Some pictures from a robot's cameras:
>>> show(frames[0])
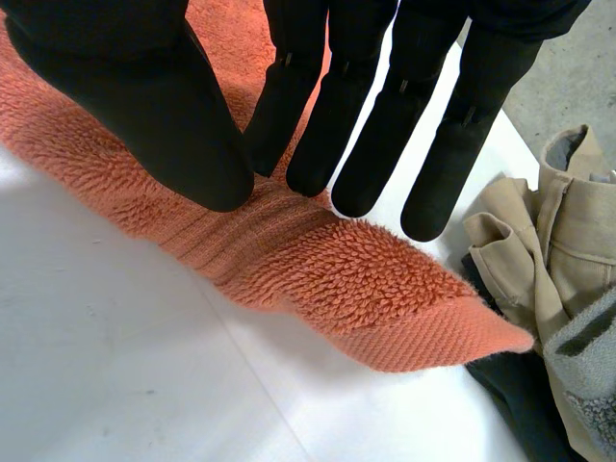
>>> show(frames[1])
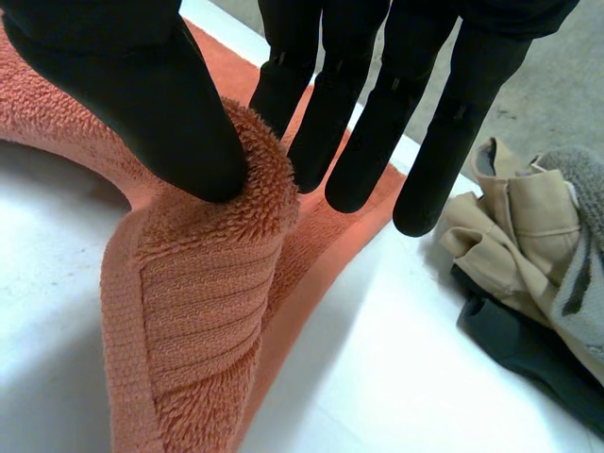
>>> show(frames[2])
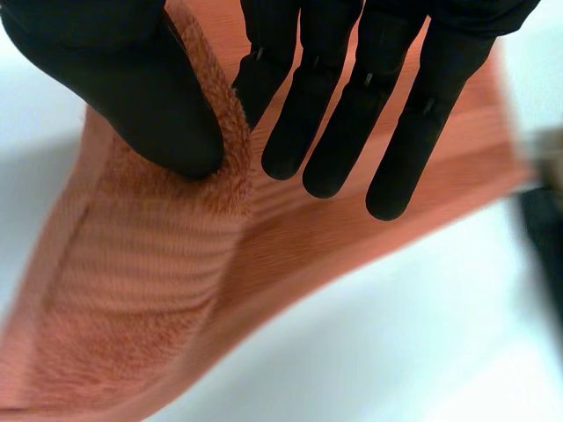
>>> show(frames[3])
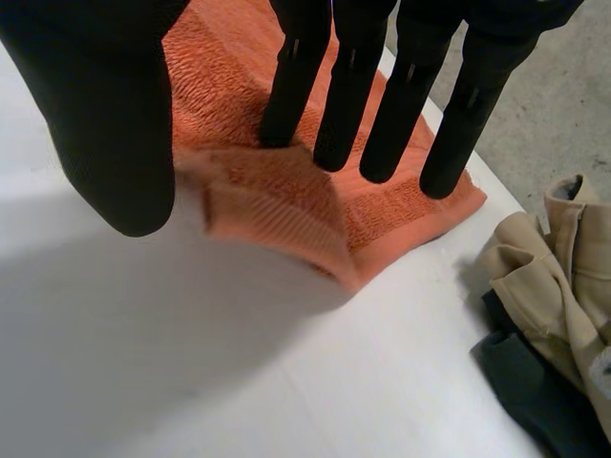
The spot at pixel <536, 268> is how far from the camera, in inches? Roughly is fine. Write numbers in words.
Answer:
Eight inches.
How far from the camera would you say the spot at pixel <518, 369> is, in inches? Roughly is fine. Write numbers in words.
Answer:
Eight inches.
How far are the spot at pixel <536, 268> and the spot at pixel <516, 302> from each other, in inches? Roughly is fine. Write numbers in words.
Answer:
One inch.
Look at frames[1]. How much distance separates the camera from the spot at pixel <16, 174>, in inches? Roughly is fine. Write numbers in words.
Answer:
Six inches.
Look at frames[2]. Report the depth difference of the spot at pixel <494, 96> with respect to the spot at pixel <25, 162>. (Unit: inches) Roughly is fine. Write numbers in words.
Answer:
Four inches.
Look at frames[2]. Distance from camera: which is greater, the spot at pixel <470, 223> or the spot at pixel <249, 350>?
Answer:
The spot at pixel <470, 223>.
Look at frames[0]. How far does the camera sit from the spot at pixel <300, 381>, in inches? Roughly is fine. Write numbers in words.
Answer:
Six inches.
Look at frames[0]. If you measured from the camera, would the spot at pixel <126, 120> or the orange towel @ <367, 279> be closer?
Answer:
The spot at pixel <126, 120>.
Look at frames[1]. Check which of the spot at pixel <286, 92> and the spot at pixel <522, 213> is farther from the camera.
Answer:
The spot at pixel <522, 213>.
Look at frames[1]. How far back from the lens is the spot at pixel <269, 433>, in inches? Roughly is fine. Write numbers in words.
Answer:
Five inches.
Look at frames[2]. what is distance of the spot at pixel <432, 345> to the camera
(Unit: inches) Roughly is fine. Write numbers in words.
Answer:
Ten inches.
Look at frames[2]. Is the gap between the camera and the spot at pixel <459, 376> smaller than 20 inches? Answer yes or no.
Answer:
Yes.
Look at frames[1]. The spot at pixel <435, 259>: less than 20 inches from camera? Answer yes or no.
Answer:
Yes.
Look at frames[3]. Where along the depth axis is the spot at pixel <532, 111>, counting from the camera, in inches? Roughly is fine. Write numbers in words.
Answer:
Twenty-one inches.
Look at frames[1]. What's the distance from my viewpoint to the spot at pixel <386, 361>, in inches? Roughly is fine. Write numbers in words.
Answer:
Seven inches.
